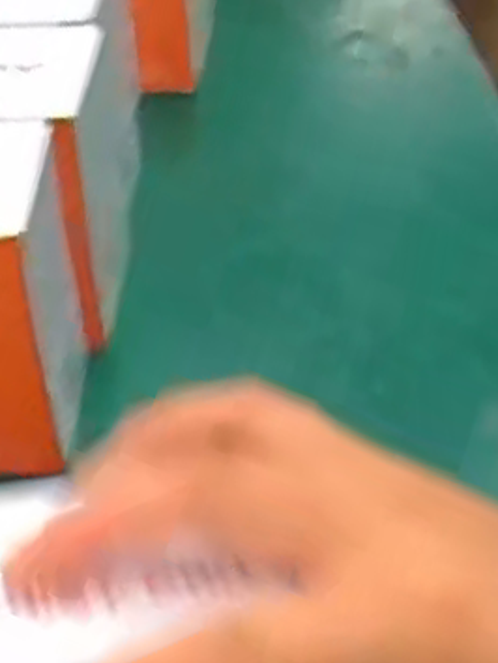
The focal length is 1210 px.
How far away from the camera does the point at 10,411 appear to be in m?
0.39

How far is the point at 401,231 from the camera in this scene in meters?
0.51

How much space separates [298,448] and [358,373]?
0.19 meters

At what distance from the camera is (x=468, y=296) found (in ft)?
1.58

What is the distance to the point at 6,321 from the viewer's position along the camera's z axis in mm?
370

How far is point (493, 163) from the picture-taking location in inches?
21.36

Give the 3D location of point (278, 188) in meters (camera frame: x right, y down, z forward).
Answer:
(0.013, -0.063, 0.538)

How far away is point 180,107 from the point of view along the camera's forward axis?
1.959 ft

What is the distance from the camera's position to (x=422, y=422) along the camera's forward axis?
16.72 inches

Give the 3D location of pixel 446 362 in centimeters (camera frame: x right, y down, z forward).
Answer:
(7.2, 1.1, 44.8)

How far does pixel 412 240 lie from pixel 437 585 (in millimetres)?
295

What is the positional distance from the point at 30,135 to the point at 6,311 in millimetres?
58

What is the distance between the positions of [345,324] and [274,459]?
0.727ft

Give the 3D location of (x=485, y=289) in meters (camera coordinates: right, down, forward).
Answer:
(0.093, -0.016, 0.486)

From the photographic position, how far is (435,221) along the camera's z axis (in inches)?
20.36

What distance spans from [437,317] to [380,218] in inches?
2.62

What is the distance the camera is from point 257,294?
1.595 feet
